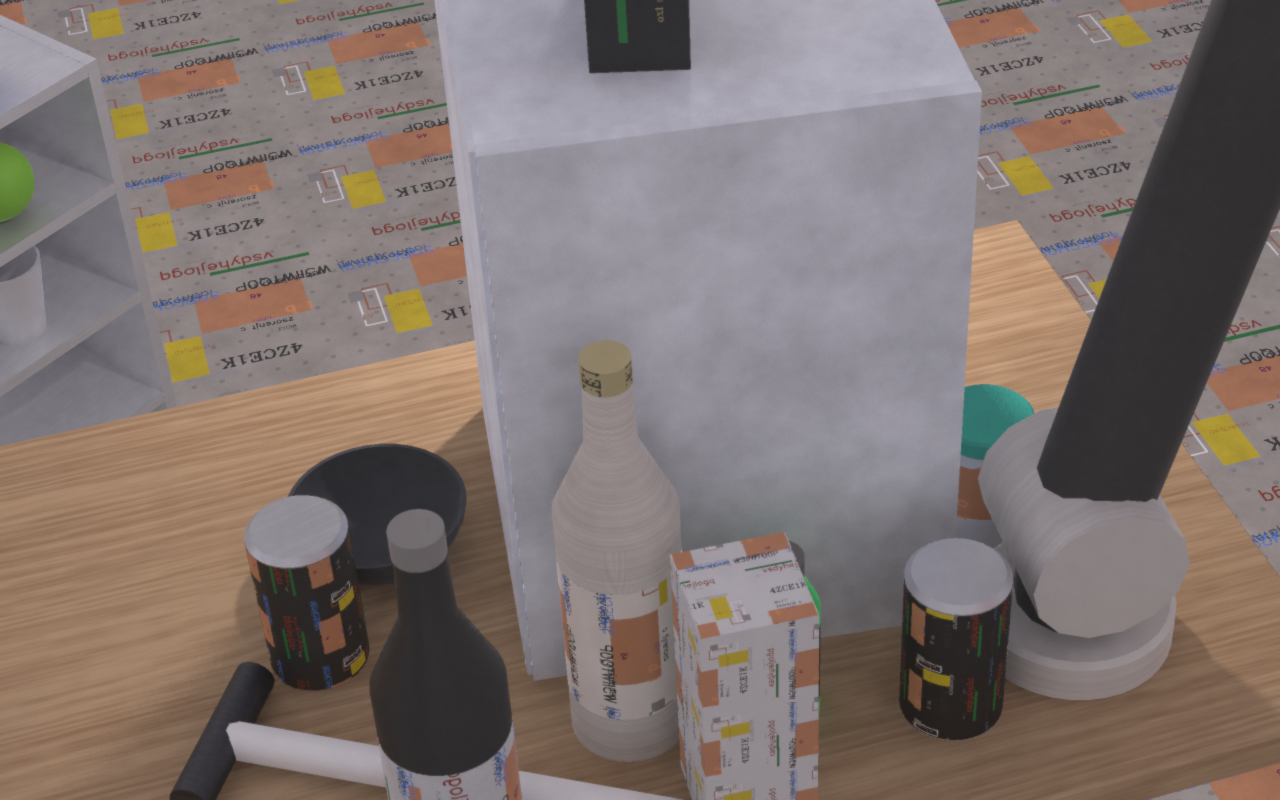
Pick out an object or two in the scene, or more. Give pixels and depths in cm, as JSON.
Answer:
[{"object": "box", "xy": [746, 671], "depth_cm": 132.0}, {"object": "bottle", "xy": [617, 572], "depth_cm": 136.2}]

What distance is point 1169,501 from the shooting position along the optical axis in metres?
1.63

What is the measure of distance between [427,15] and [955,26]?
833mm

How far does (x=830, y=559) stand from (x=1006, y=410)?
16.5 cm

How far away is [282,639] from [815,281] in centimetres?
42.6

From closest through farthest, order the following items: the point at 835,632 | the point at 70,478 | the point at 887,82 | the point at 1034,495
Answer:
the point at 887,82, the point at 1034,495, the point at 835,632, the point at 70,478

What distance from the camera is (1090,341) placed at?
4.544 feet

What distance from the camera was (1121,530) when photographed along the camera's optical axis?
1.41 metres

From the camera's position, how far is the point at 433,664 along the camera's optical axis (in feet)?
4.07

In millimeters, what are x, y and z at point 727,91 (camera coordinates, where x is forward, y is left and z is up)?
(1296, -49, 172)

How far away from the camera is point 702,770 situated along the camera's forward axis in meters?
1.38

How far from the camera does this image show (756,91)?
1294mm

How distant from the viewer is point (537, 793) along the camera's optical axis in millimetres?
1425

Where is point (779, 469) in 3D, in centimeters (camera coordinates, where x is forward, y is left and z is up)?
(144.1, -8.7, -4.3)

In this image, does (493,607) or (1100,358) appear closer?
(1100,358)

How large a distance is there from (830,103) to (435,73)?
2.35 metres

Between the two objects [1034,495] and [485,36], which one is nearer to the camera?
[485,36]

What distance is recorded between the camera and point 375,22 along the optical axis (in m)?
3.69
